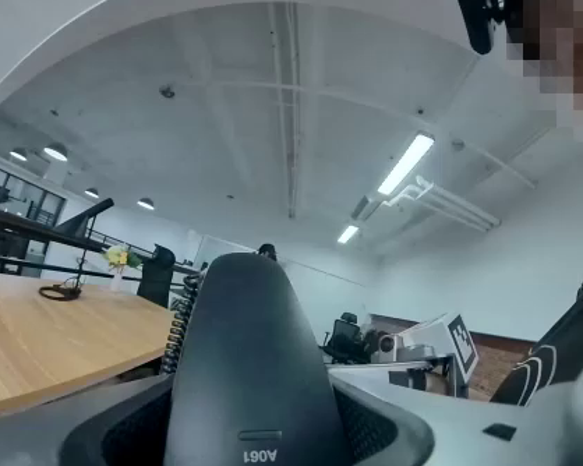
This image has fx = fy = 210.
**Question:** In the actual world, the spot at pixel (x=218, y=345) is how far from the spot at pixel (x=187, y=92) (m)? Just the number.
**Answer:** 3.47

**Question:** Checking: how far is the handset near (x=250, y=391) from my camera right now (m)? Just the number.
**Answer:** 0.07

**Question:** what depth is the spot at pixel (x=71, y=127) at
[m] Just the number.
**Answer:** 2.81

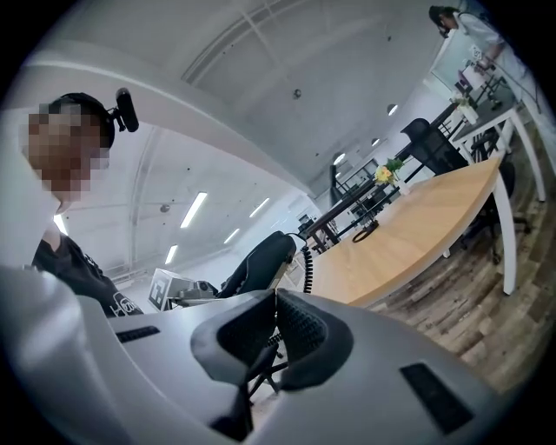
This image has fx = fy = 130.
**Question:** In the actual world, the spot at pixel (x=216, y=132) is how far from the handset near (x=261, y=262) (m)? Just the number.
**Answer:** 1.29

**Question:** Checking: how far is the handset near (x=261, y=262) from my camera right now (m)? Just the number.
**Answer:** 0.16

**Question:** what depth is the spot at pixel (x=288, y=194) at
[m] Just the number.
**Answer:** 5.94

